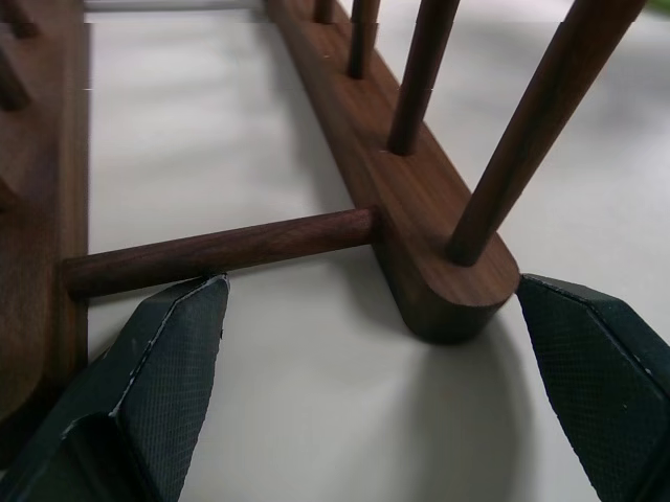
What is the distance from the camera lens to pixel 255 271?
0.113 meters

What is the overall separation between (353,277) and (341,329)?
0.054 feet

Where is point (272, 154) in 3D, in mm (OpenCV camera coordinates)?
(-22, -35, 146)

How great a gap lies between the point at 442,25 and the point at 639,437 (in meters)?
0.089

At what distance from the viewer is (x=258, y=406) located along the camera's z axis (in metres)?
0.091

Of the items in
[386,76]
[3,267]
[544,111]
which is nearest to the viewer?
[544,111]

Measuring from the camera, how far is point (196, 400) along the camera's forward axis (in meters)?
0.076

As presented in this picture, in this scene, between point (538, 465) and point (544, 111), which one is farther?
point (538, 465)

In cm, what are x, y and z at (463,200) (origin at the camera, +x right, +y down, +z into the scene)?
(3.4, -1.4, 10.8)

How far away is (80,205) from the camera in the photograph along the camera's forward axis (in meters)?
0.110

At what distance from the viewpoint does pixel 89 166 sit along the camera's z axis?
129 mm

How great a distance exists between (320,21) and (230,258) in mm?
122

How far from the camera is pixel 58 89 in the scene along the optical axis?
130 millimetres

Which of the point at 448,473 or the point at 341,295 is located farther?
the point at 341,295

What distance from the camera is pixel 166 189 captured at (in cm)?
12.8

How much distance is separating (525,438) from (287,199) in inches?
3.64

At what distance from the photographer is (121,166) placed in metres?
0.133

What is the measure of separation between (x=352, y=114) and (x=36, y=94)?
0.099 meters

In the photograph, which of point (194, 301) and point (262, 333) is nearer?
point (194, 301)

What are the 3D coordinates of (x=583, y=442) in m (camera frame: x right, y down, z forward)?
(0.045, 0.034, 0.073)

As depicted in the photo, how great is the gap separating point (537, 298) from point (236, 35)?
181 mm

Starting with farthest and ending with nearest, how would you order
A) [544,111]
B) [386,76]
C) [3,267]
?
[386,76] > [3,267] > [544,111]

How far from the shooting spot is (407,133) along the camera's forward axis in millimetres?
114
